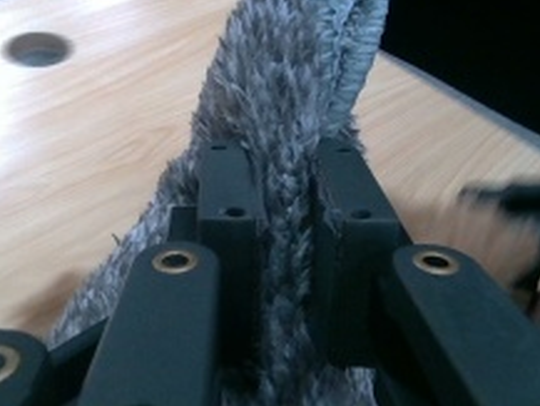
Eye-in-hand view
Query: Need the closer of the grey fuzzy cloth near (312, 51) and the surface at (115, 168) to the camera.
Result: The grey fuzzy cloth near (312, 51)
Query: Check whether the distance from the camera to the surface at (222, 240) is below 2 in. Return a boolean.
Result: False
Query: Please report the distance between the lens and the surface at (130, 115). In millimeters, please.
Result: 377 mm
